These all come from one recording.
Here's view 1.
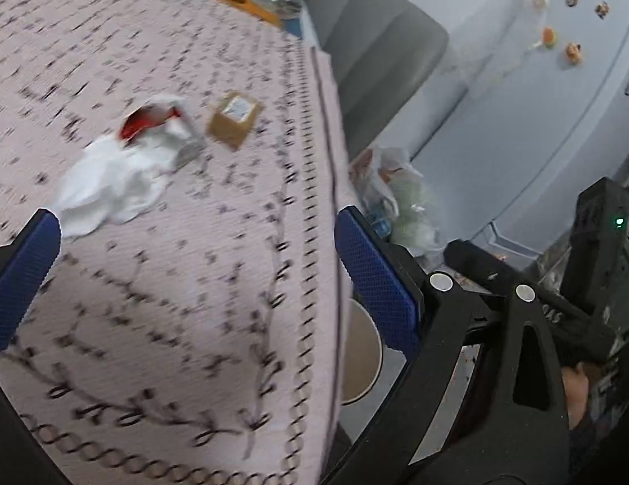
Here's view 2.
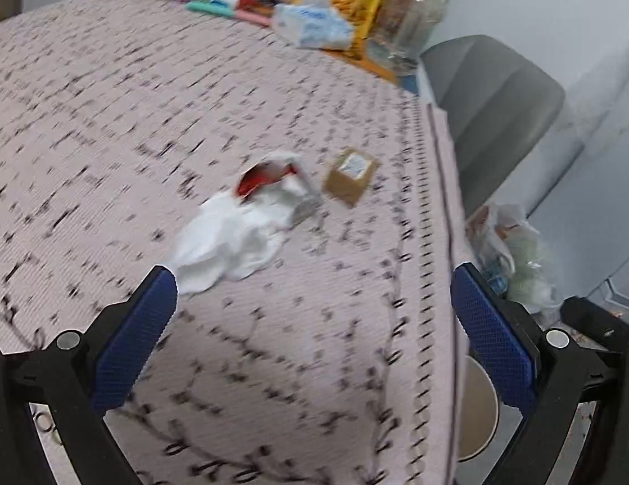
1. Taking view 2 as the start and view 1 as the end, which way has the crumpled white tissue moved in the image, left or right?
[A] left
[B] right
A
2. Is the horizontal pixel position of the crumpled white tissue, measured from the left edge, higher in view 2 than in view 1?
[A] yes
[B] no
A
